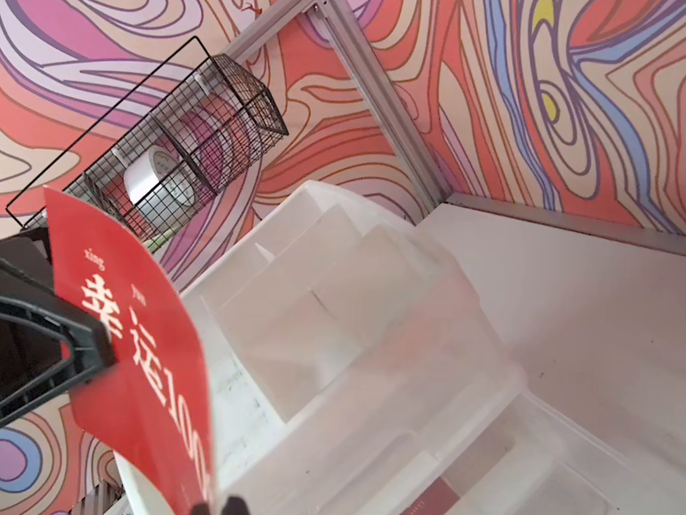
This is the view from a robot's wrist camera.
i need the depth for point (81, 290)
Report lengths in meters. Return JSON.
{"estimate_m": 0.149}
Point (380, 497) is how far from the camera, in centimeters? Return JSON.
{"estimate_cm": 32.5}
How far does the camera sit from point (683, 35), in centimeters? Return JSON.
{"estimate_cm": 46.3}
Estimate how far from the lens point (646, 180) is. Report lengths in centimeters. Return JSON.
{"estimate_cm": 58.1}
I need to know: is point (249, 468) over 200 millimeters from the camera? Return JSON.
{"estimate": true}
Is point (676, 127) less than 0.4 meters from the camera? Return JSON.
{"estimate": false}
